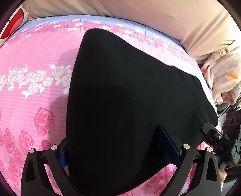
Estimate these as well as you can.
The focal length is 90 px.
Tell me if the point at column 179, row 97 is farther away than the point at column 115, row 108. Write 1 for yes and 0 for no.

1

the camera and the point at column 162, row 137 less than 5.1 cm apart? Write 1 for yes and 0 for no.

0

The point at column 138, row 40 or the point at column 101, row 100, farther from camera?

The point at column 138, row 40

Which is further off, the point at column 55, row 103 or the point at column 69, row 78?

The point at column 69, row 78

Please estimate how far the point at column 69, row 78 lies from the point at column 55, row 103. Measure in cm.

About 4.6 cm

